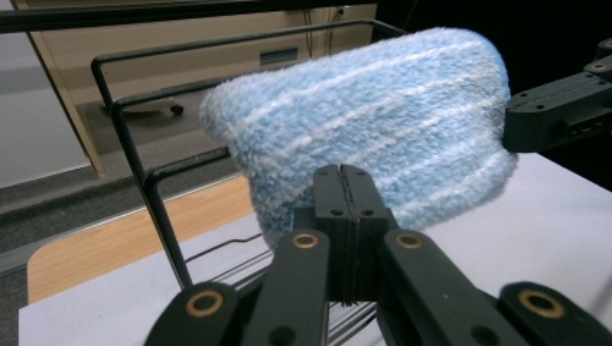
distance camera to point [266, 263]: 0.376 m
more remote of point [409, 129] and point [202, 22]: Point [202, 22]
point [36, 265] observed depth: 0.367 m
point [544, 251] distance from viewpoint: 0.422 m
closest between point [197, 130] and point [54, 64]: Point [54, 64]
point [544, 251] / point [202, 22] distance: 1.316 m
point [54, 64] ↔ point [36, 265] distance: 0.969 m
